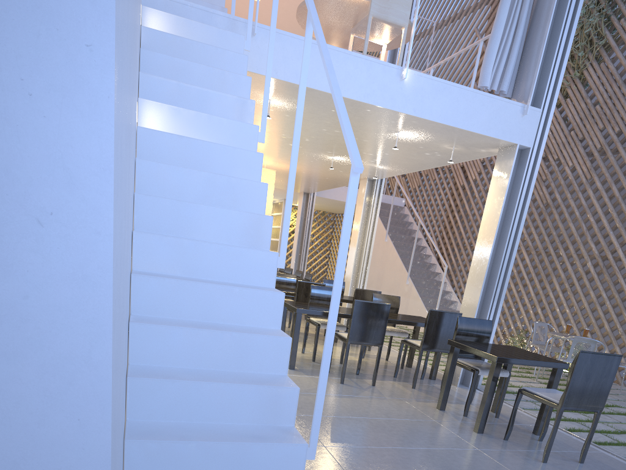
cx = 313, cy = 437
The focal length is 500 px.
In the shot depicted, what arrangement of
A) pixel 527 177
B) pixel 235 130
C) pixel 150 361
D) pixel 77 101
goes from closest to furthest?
pixel 77 101, pixel 150 361, pixel 235 130, pixel 527 177

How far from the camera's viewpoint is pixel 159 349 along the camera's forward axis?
1.11 metres

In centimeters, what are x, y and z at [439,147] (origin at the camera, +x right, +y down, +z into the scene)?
(70, -159, 276)

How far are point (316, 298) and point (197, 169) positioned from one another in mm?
1571

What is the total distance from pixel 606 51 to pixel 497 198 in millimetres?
2681

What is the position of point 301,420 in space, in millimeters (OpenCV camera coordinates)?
(-45, -65, 1883)

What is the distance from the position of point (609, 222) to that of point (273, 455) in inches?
164

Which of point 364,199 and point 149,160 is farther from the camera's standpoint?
point 364,199

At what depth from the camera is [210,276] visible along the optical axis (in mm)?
1302

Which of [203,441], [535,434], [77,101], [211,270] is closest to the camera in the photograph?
[77,101]

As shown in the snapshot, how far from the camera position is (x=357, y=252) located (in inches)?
172

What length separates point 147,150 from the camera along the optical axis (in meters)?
1.44

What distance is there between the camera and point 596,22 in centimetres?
392

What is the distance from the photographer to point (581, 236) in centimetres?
418

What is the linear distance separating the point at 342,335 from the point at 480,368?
711mm

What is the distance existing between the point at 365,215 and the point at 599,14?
229cm

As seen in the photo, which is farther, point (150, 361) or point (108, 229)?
point (150, 361)

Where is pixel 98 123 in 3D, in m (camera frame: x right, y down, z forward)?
(-0.17, -0.25, 0.40)

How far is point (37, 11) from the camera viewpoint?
368 mm

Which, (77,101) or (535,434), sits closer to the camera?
(77,101)

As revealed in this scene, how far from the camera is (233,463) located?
1.03 m

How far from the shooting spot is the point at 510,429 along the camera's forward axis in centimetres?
200

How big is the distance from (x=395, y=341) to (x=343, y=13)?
2.23 meters
